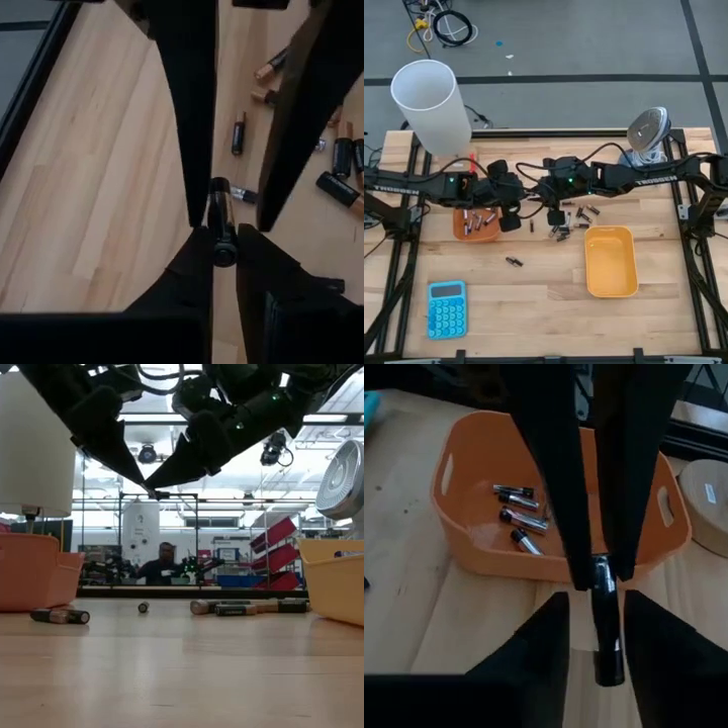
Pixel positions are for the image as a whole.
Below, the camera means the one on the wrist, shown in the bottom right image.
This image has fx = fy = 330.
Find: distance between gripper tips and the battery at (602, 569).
Roughly 1.3 centimeters

